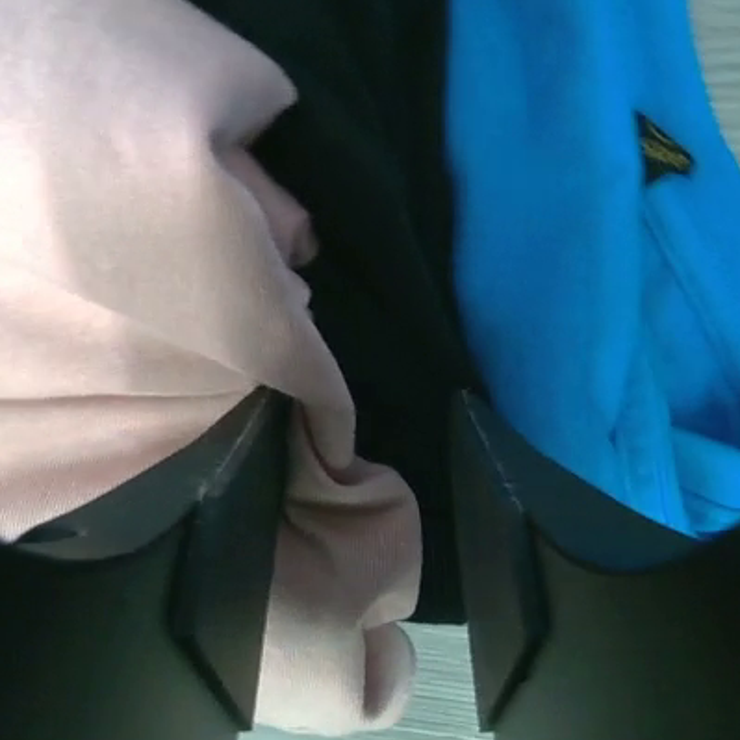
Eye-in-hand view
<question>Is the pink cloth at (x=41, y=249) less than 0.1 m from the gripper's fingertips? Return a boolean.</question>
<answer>true</answer>
